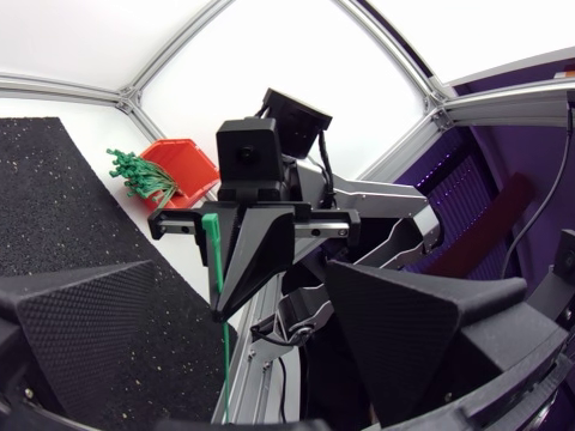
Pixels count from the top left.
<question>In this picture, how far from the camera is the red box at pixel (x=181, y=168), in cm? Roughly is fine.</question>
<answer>about 67 centimetres</answer>
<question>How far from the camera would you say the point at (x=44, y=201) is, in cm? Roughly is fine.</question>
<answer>about 28 centimetres</answer>
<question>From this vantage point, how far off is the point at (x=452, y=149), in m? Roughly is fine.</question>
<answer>about 2.50 metres</answer>
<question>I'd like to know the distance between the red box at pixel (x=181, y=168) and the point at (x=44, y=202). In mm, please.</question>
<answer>about 420 millimetres</answer>
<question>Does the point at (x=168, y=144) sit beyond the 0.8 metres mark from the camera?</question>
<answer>no</answer>
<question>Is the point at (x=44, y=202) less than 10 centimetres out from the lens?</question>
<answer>no</answer>
